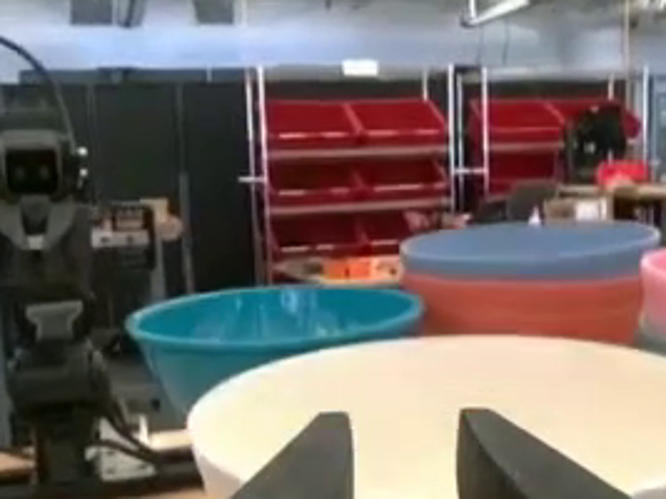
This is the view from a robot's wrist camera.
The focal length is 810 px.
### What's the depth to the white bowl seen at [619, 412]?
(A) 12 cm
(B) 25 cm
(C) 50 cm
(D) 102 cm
B

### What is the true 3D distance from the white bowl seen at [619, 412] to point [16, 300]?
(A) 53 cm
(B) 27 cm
A

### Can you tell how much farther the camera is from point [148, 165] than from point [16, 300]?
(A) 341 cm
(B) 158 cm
A

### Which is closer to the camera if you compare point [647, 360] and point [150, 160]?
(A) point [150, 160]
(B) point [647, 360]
B

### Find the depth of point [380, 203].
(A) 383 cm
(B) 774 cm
A

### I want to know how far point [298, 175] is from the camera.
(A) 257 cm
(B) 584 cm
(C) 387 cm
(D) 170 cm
C

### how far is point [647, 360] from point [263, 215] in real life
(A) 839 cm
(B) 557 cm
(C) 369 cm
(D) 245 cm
C

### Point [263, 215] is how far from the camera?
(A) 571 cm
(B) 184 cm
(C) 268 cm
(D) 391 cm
D

